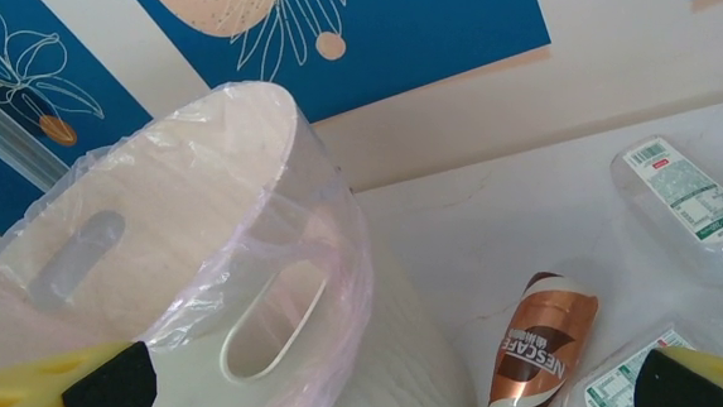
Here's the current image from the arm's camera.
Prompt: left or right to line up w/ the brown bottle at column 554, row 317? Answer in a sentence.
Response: To line up with the brown bottle at column 554, row 317, the gripper must shift right.

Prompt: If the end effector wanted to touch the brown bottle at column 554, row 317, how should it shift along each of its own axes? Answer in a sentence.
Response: Using the gripper's own axes, the move from the fingertips to the brown bottle at column 554, row 317 is 12.5 centimetres to the right, 18.5 centimetres down and 22.7 centimetres forward.

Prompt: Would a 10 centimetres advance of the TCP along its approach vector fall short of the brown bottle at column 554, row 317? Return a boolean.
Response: true

